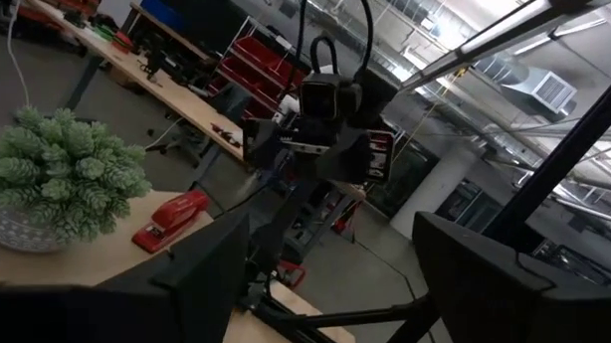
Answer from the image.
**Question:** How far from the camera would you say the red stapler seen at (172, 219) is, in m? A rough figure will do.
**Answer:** Around 0.47 m

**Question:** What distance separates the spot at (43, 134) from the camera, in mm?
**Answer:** Around 306 mm

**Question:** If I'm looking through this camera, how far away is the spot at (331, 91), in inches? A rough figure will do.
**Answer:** Around 14 in

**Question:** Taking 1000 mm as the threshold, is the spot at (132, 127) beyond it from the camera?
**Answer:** Yep

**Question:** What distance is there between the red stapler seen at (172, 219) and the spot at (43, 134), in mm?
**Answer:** Around 204 mm

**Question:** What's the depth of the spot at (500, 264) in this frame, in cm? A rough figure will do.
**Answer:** Around 7 cm

